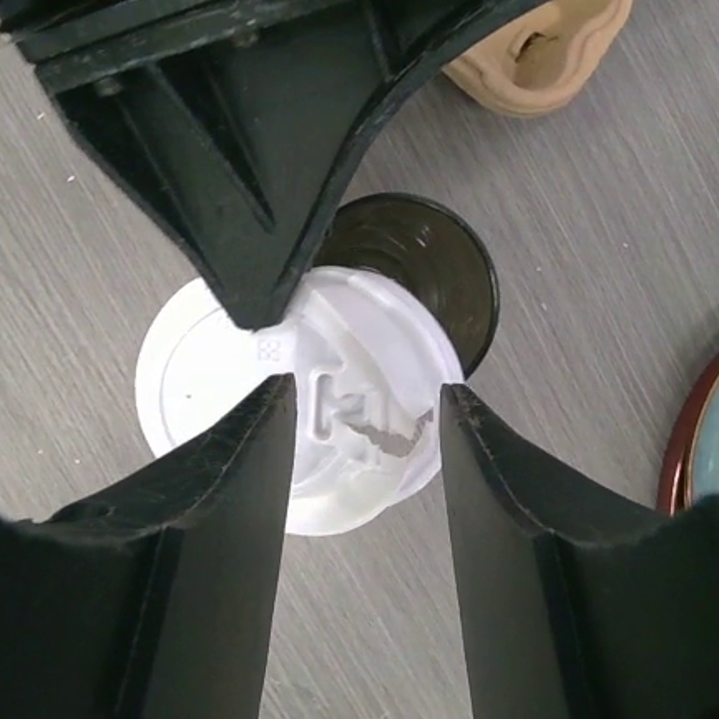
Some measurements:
How much approach distance remains between the fingertips and the white sip lid? (Unit: inches) Return JSON.

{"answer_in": 0.7}

By how much should the gripper move forward to bring its tips level with the tan pulp cup carrier? (Unit: inches) Return JSON.

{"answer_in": 9.5}

What side-to-side motion aligns the claw with the tan pulp cup carrier? (Unit: inches) Return JSON. Use signs: + is left.

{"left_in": -3.3}

